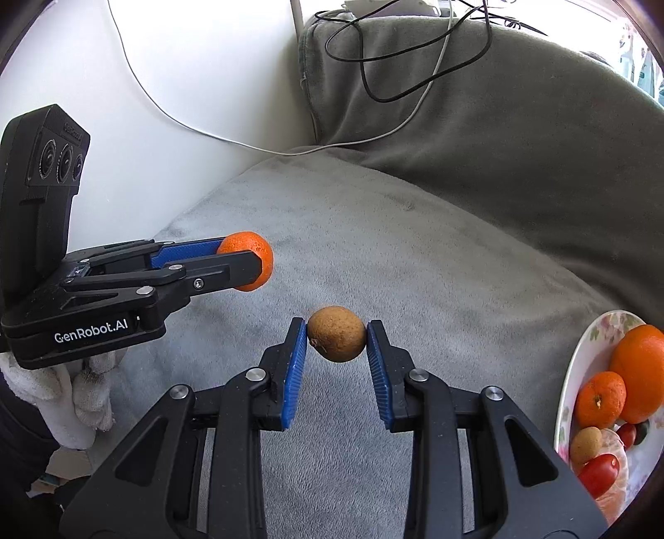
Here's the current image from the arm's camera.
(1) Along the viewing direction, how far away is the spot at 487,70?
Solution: The estimated depth of the spot at 487,70 from the camera is 5.8 inches.
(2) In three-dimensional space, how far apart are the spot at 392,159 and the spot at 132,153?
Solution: Straight-line distance, the spot at 392,159 to the spot at 132,153: 12.6 inches.
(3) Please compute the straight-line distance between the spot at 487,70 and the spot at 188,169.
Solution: The distance of the spot at 487,70 from the spot at 188,169 is about 14.0 inches.
